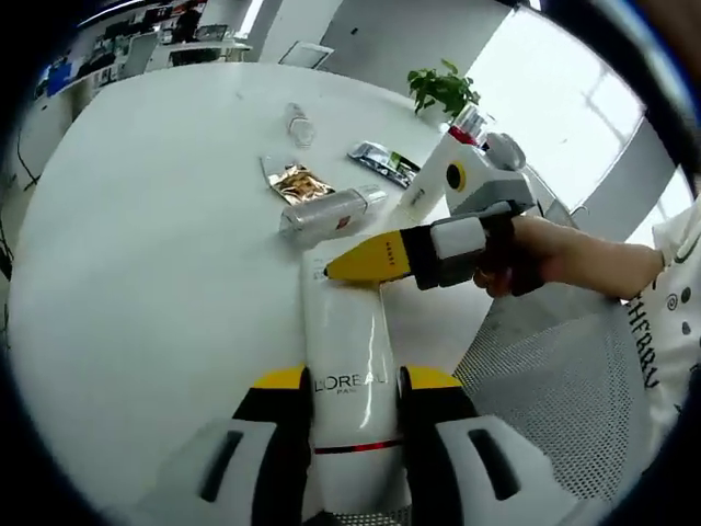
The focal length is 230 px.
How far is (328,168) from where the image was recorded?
11.31 inches

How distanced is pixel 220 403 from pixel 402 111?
105.2cm

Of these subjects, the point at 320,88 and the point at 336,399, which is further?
the point at 320,88

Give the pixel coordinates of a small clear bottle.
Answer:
(296, 124)

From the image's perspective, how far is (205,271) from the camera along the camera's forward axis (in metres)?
0.146

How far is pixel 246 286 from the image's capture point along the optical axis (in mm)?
155

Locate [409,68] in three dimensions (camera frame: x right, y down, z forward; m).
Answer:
(0.634, -2.293, 1.971)

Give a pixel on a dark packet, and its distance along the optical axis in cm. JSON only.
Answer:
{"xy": [381, 160], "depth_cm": 35.7}

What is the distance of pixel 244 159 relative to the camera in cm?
23.6

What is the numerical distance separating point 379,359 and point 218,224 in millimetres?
168

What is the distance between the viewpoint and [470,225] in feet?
0.416

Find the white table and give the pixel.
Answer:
(131,219)

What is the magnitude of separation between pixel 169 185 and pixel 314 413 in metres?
0.241

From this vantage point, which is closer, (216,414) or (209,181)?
(216,414)

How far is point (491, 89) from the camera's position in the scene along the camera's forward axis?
1588 mm

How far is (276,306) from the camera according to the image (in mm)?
156

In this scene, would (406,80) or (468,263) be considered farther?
(406,80)

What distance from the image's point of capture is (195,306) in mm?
129

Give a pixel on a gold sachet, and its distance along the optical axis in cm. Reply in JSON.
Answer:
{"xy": [292, 182], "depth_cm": 23.6}

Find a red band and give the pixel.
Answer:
(358, 447)

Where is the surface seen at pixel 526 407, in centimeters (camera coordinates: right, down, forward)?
(17.1, 14.4, 14.9)

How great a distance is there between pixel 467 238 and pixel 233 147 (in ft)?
0.936
